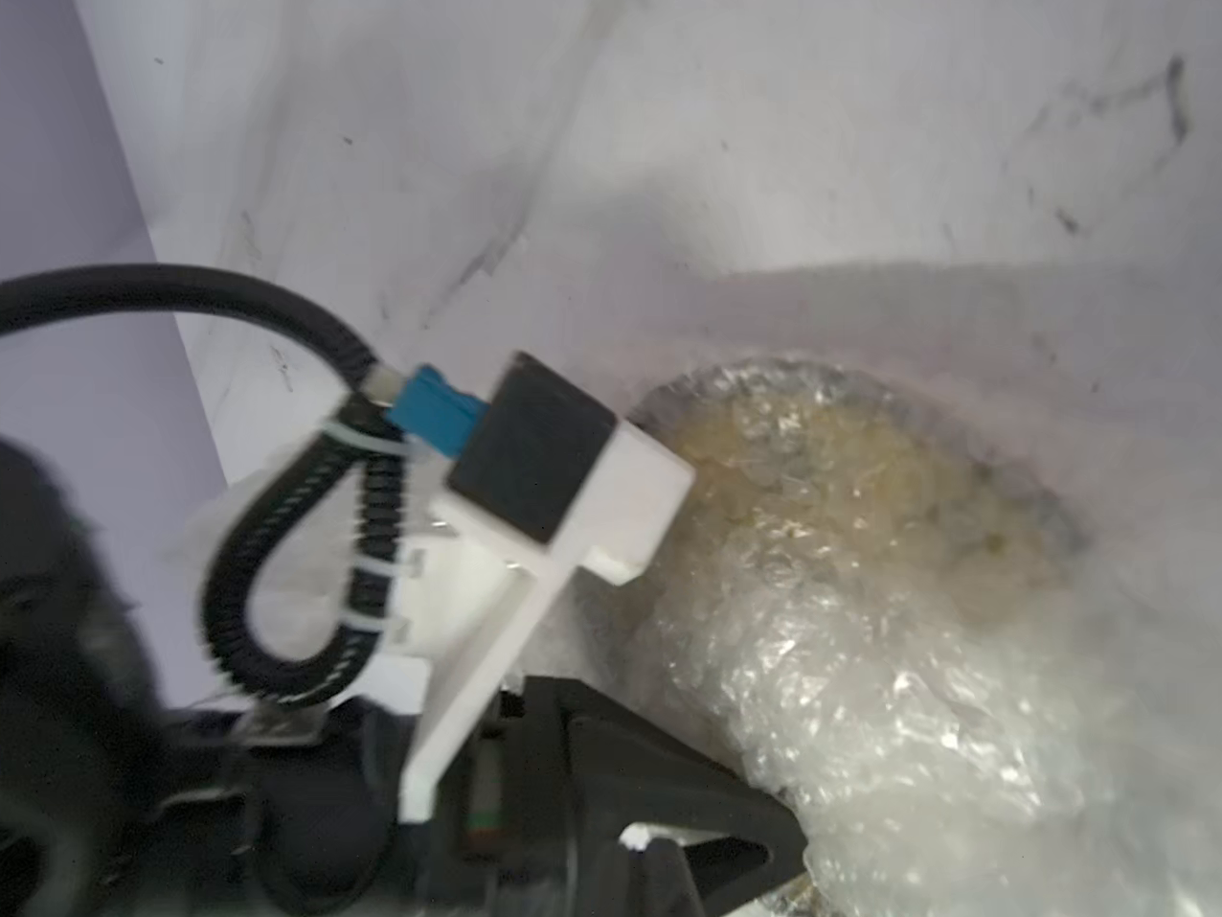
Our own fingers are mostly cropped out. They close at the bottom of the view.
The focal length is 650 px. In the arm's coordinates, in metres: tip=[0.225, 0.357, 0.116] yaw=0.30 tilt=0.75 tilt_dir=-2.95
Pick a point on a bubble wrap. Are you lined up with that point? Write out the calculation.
Bubble wrap: pixel (865, 628)
Spot straight below the gripper: (905, 618)
Offset right in the picture ~ -0.009 m
Offset up in the picture ~ -0.006 m
Picture right, in the arm's axes = (cos(yaw), sin(yaw)) = (cos(0.30), sin(0.30)) = (0.955, 0.296)
Picture up, in the arm's axes = (-sin(yaw), cos(yaw)) = (-0.296, 0.955)
Move = offset right * picture right + offset up * picture up = -0.009 * (0.955, 0.296) + (-0.006) * (-0.296, 0.955) = (-0.007, -0.008) m
New position = tip + move = (0.225, 0.357) + (-0.007, -0.008) = (0.218, 0.349) m
Length of the move = sqrt((-0.007)**2 + (-0.008)**2) = 0.011 m
Lined up (within 0.02 m)? 0.011 < 0.02, so yes
